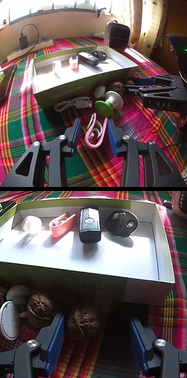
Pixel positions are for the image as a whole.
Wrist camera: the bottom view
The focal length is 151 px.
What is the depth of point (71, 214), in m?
0.233
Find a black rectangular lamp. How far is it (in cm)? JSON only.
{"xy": [89, 226], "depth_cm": 17.9}
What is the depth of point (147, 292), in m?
0.116
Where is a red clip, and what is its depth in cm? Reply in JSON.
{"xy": [63, 226], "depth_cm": 19.9}
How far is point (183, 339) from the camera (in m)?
0.109
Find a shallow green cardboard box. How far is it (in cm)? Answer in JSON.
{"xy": [71, 281], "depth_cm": 12.5}
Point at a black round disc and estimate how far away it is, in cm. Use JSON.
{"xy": [121, 223], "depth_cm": 19.0}
